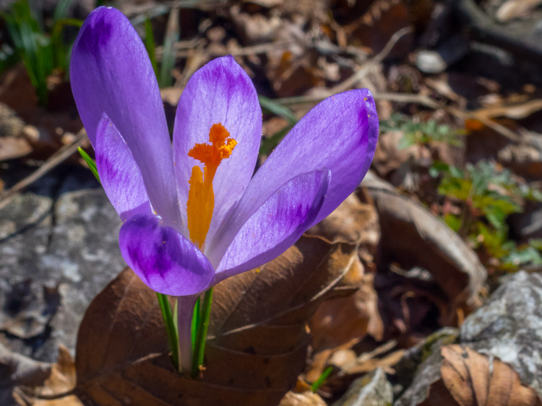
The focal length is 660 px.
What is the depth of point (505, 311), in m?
0.188
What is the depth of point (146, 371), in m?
0.131
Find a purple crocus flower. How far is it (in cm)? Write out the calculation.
Pixel: (207, 161)
Endpoints: (77, 104), (326, 213)
Apparent span = √((326 - 77)² + (213 - 104)²) = 272 px
Actual span ≈ 4.5 cm
Distance = focal length · actual span / apparent span = 660 · 4.5 / 272 = 10.9 cm
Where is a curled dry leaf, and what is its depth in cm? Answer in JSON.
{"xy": [231, 352], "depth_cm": 13.2}
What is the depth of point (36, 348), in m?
0.191
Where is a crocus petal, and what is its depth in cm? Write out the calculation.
Pixel: (124, 100)
Endpoints: (89, 15), (177, 225)
Apparent span = √((177 - 89)² + (225 - 15)²) = 228 px
Actual span ≈ 3.7 cm
Distance = focal length · actual span / apparent span = 660 · 3.7 / 228 = 10.7 cm
